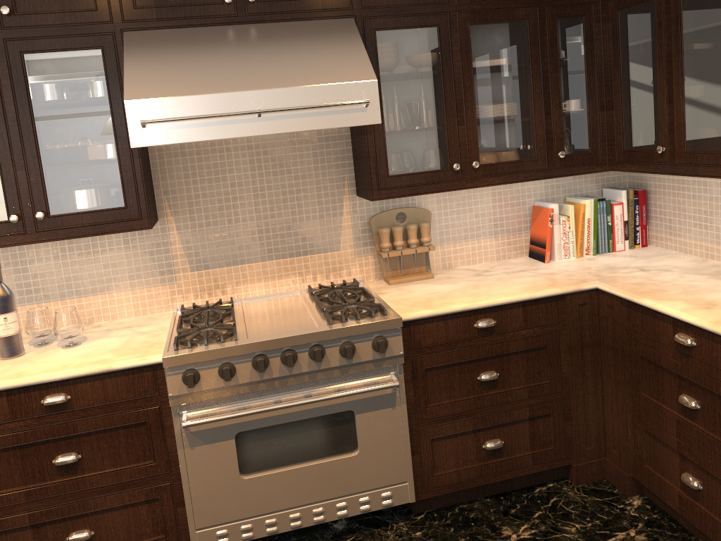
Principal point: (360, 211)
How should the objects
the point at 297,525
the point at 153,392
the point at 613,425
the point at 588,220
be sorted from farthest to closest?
the point at 588,220
the point at 613,425
the point at 297,525
the point at 153,392

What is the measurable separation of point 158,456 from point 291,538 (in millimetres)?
696

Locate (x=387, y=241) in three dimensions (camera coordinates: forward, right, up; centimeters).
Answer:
(296, 13, -14)

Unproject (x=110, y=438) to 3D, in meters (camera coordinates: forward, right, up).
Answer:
(2.31, -0.93, -0.84)

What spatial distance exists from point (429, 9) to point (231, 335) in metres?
1.61

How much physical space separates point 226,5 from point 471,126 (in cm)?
117

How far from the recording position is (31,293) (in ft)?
9.01

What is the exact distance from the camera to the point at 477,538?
2483mm

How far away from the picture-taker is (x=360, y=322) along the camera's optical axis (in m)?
2.41

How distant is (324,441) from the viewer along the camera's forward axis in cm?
249

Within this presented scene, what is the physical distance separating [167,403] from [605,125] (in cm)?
230

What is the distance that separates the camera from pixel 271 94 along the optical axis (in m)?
2.30

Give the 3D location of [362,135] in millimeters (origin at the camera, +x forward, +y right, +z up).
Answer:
(2758, 8, 338)

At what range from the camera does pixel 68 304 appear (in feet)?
9.14

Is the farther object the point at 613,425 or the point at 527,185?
the point at 527,185

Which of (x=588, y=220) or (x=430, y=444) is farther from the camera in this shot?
(x=588, y=220)

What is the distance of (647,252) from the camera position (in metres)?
3.10

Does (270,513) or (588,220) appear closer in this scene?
(270,513)

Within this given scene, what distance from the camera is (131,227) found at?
8.29 feet

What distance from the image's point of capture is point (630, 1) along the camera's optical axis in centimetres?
272

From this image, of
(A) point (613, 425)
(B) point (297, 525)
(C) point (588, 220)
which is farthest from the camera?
(C) point (588, 220)

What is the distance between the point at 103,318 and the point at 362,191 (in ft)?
4.30

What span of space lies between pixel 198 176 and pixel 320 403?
116 centimetres
